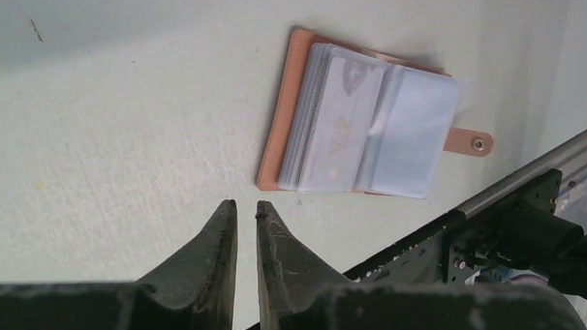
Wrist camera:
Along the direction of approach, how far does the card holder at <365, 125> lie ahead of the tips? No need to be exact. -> I'd say 0.12 meters.
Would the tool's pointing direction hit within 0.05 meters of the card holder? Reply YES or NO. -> NO.
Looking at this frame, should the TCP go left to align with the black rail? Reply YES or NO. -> NO.
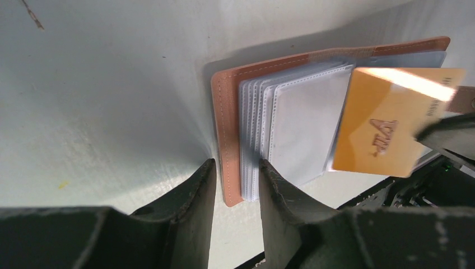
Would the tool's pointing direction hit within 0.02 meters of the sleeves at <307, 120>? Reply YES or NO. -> NO.
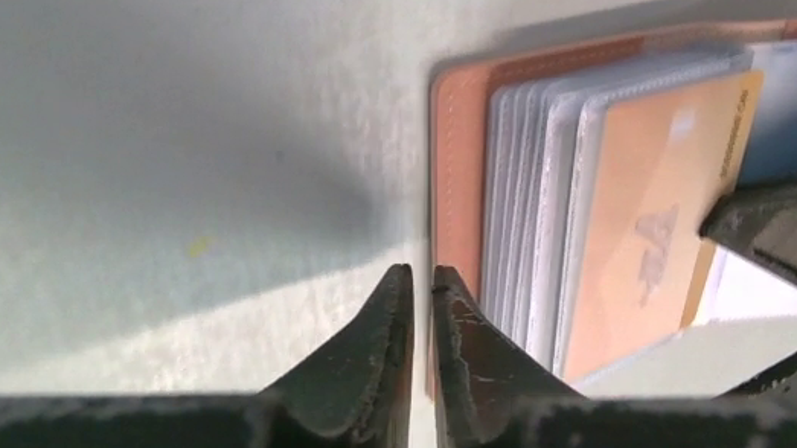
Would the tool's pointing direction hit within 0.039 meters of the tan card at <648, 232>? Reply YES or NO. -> NO.
